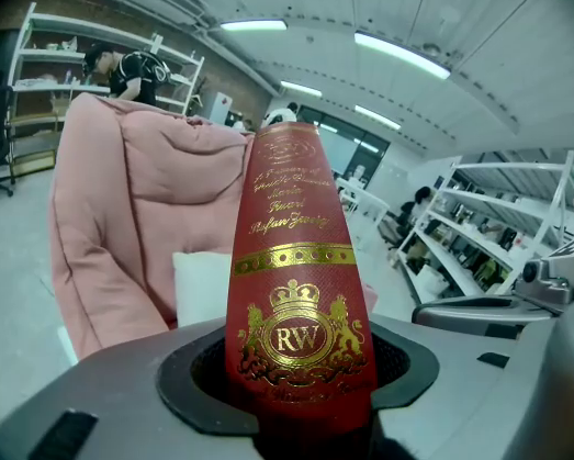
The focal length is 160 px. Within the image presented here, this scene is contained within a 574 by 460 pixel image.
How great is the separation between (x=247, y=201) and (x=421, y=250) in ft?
9.128

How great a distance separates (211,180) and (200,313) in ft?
1.115

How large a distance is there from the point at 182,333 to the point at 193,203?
1.421ft

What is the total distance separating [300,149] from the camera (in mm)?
106

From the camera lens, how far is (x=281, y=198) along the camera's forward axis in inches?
3.42

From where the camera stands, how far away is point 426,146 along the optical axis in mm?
3661

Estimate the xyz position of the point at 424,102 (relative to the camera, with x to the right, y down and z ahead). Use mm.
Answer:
(2525, -2420, 2085)

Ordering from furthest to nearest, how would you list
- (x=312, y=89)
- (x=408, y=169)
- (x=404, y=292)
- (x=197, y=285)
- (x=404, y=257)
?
(x=408, y=169) > (x=312, y=89) > (x=404, y=257) > (x=404, y=292) > (x=197, y=285)

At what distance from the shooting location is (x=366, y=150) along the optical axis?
4.718 meters

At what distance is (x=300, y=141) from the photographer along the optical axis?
111 millimetres

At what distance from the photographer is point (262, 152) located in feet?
0.362

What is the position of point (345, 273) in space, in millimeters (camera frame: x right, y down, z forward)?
(25, 19, 67)

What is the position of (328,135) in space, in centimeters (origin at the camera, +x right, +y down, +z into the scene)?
(133.9, -310.9, 493.7)

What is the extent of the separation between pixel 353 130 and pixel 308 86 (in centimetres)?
193.1

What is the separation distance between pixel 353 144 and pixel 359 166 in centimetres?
75.6

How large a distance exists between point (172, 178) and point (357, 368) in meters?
0.457

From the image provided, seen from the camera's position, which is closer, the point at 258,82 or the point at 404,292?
the point at 404,292

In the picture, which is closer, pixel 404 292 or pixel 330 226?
pixel 330 226

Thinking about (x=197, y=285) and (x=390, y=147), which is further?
(x=390, y=147)

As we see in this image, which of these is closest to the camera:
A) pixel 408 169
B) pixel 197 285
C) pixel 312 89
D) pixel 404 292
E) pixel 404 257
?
pixel 197 285

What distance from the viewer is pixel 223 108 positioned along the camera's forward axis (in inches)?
129.08

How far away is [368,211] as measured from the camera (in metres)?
4.285

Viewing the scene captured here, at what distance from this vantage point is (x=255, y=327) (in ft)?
0.198
